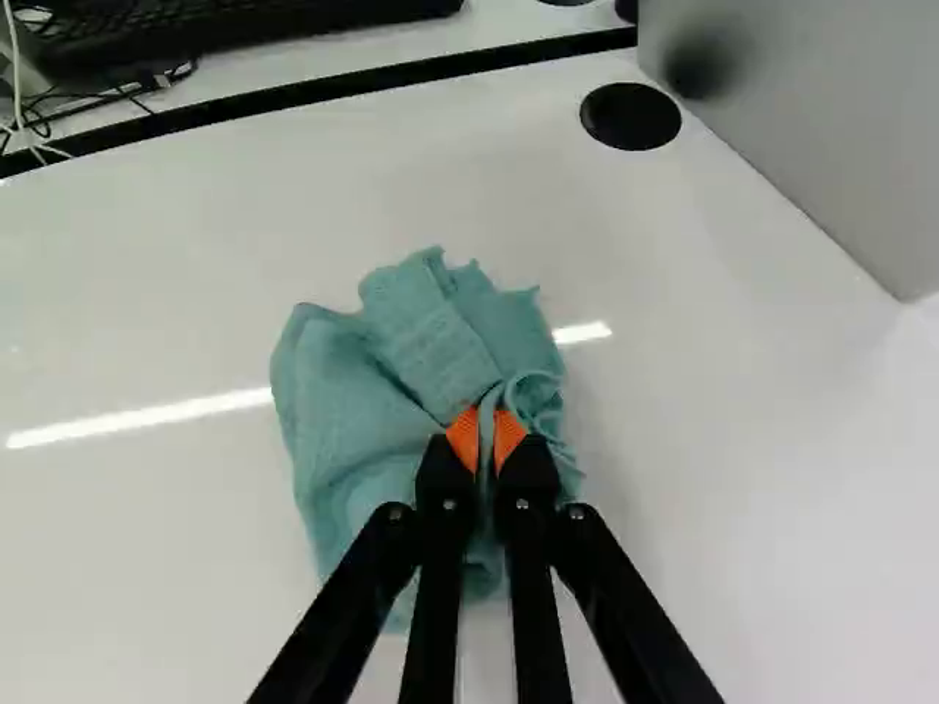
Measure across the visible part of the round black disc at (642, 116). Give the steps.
True span ≈ 9.0 cm
Endpoints: (580, 116), (680, 116)
Span in the image = 680 - 580 = 100 px
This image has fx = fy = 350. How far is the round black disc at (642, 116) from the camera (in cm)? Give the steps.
Depth = focal length · true span / span in the image = 350 · 9.0 / 100 = 31.5 cm
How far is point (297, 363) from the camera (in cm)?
21.2
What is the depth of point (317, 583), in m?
0.188
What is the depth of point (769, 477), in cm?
20.1
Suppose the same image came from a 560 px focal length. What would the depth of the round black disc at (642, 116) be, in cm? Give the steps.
Depth = focal length · true span / span in the image = 560 · 9.0 / 100 = 50.4 cm
